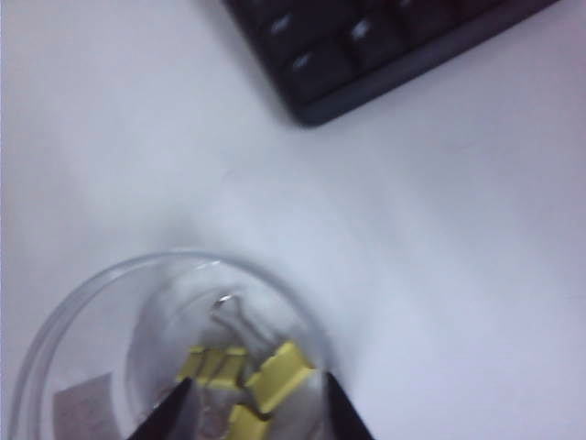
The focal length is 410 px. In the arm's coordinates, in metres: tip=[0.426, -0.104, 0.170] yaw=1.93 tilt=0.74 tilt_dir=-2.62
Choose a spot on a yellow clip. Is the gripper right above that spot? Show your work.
Yellow clip: pixel (284, 371)
Going straight down, the gripper lands at: (300, 357)
Error right in the picture ≈ -0.005 m
Error up in the picture ≈ -0.005 m
Picture right, in the arm's axes = (cos(yaw), sin(yaw)) = (cos(1.93), sin(1.93)) = (-0.352, 0.936)
Picture up, in the arm's axes = (-sin(yaw), cos(yaw)) = (-0.936, -0.352)
Move = error right × picture right + error up × picture up = -0.005 × (-0.352, 0.936) + (-0.005) × (-0.936, -0.352) = (0.006, -0.003) m
Target = tip + move = (0.426, -0.104) + (0.006, -0.003) = (0.432, -0.107) m
Distance to move = √(0.006² + (-0.003)²) = 0.007 m
Lined up (within 0.02 m)? 0.007 < 0.02, so yes
